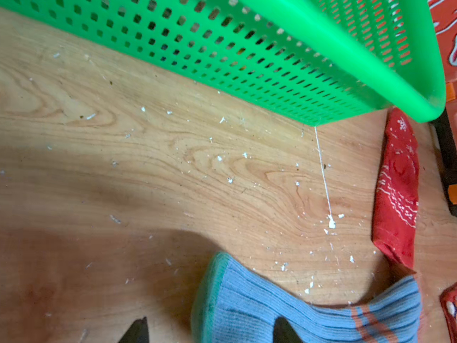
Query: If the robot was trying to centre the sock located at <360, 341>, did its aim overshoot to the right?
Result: no
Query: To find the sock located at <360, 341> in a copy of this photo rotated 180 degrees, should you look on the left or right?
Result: left
